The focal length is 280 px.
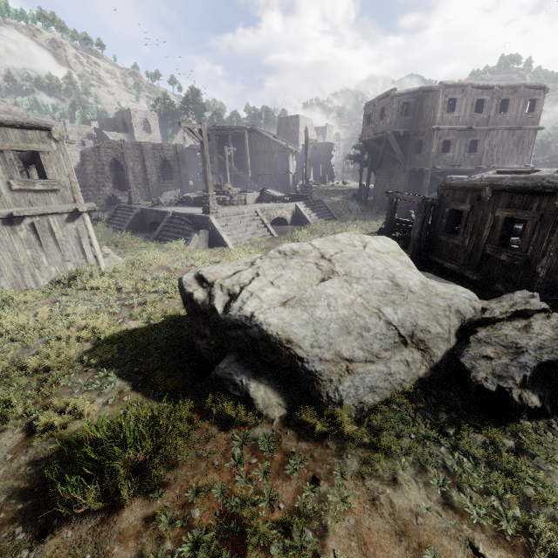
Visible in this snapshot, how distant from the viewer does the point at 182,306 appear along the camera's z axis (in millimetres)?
8574

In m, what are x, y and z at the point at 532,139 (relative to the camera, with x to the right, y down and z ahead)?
(20.26, -11.17, 22.38)

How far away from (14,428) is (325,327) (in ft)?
17.6

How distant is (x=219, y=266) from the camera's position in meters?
6.01

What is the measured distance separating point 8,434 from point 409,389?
6.69 meters

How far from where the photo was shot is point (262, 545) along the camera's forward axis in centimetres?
300

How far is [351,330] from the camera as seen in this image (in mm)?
5180

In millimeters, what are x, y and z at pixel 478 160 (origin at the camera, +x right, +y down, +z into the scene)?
(15797, -9414, 22189)

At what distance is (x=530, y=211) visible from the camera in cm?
759

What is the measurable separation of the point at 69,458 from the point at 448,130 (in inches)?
1061

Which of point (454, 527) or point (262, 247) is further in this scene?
point (262, 247)

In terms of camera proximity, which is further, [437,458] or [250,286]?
[250,286]

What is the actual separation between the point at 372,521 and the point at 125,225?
21550mm

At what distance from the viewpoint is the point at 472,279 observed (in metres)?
9.50

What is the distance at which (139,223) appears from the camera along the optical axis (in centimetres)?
2045

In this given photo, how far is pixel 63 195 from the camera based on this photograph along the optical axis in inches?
405

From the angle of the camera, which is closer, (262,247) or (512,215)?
(512,215)

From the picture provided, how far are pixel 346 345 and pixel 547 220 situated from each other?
673cm

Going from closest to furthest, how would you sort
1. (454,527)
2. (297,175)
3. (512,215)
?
(454,527), (512,215), (297,175)

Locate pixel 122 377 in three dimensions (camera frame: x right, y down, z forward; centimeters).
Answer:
(-315, 199, 562)

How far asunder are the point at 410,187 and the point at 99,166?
34.5 meters

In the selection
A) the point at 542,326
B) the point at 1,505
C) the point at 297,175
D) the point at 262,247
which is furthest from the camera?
the point at 297,175

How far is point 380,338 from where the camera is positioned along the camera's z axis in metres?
5.27
